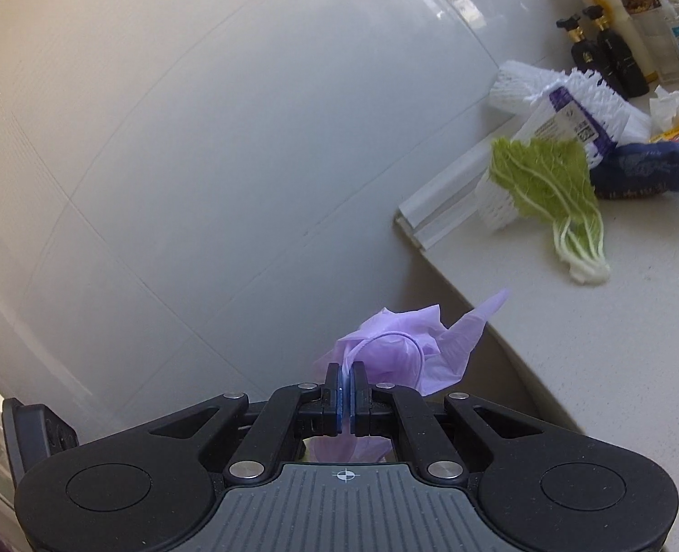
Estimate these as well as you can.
Query: From the camera's point of view, which is nearer: the white counter at pixel (x=596, y=339) or the crumpled purple glove at pixel (x=391, y=348)?
Result: crumpled purple glove
Query: Need depth of the tiled wall at pixel (x=210, y=135) from the camera. Answer in millimeters. Number only.
Result: 388
Query: How far back from the lens is pixel (x=441, y=11) (millimeters)? Number only.
Result: 344
Query: Distance between the crumpled purple glove at pixel (x=391, y=348) and the tiled wall at pixel (x=210, y=135) please
Answer in millimeters. Number only.
Result: 372
Query: Tell me how far into the scene pixel (x=111, y=96) sits, measured from the camera. Answer in millimeters. Number only.
Result: 344
Query: camera to pixel (x=113, y=378) distance pls
Answer in millimeters. Number only.
Result: 498
Query: What's the as-the-crow-flies distance from pixel (x=62, y=257) to the white counter at pixel (x=596, y=339) (millimeters)? Number only.
Result: 658
Query: What distance is pixel (x=207, y=30) from the camera at (millimeters)? Number only.
Result: 333
